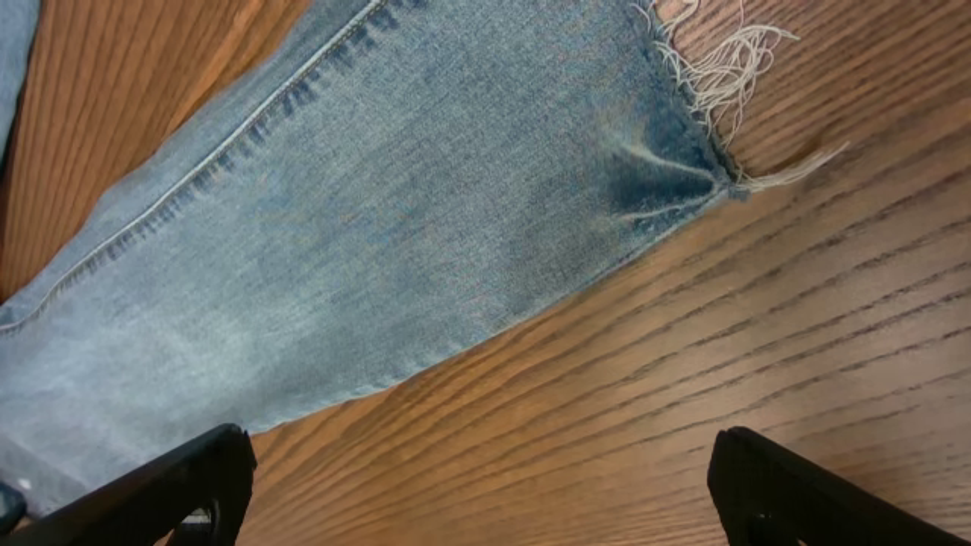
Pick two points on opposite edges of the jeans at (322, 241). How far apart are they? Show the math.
True size ≈ 15.6 cm
Endpoints: (239, 81), (395, 383)
Size in the image = √((395 - 239)² + (383 - 81)²) = 340 px
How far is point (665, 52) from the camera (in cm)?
14.4
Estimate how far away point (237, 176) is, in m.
0.236
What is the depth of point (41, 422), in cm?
47.9
